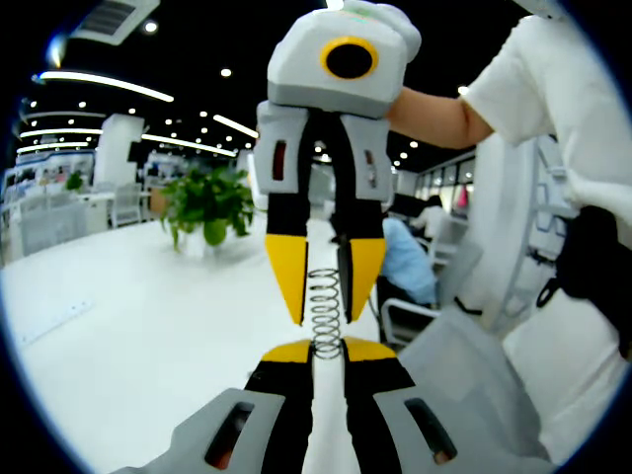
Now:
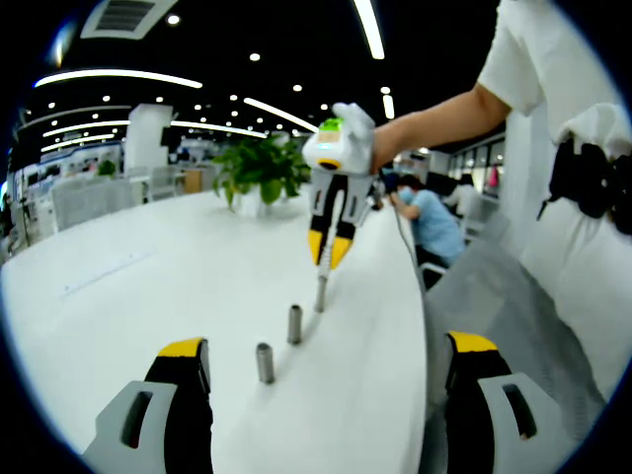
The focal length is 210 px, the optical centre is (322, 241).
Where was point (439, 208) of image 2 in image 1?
[406, 238]
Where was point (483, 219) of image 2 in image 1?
[452, 241]
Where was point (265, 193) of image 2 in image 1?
[208, 234]
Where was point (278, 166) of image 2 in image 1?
[222, 204]
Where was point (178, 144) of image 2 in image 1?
[146, 160]
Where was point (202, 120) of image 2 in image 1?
[173, 136]
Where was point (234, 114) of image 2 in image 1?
[204, 130]
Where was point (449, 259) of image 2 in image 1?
[415, 293]
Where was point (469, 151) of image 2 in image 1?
[437, 170]
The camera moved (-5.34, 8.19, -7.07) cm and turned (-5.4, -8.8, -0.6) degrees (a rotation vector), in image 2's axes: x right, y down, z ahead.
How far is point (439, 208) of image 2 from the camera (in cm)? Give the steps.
In image 1: (406, 238)
Lens distortion: too large to triangulate
Estimated depth ≈ 112.0 cm
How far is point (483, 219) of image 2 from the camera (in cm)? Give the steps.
In image 1: (452, 241)
Lens distortion: too large to triangulate
Estimated depth ≈ 174.3 cm
